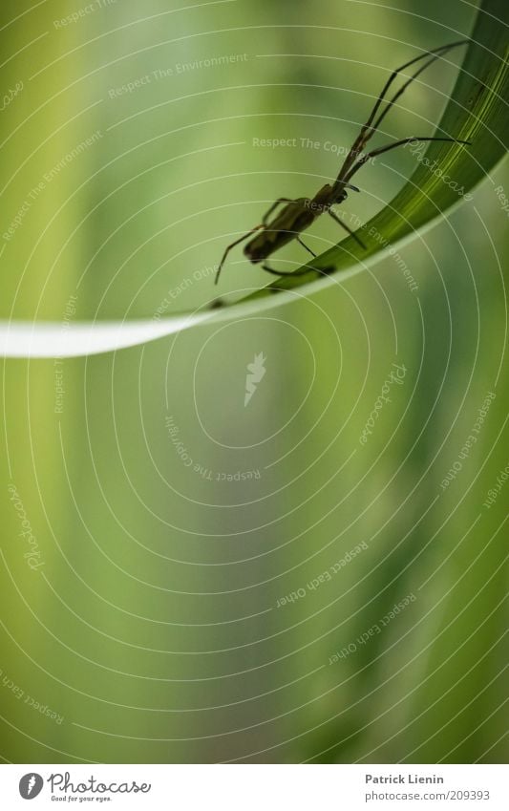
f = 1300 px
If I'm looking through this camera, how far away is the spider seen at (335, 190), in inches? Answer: The camera is 4.1 in from the spider seen at (335, 190).
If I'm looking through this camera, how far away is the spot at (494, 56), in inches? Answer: The camera is 4.1 in from the spot at (494, 56).
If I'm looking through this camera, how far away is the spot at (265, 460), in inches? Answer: The camera is 4.1 in from the spot at (265, 460).
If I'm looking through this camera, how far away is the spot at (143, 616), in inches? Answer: The camera is 4.1 in from the spot at (143, 616).
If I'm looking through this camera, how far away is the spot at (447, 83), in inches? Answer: The camera is 4.1 in from the spot at (447, 83).
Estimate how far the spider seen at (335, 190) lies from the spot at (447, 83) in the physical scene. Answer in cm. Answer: Around 1.2 cm.
